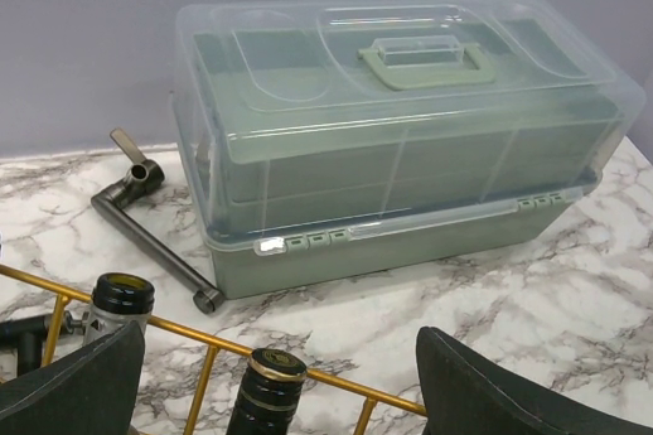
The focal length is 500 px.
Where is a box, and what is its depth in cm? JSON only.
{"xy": [363, 136], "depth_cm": 37.5}
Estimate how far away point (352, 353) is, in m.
0.493
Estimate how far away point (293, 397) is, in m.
0.230
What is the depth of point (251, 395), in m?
0.226
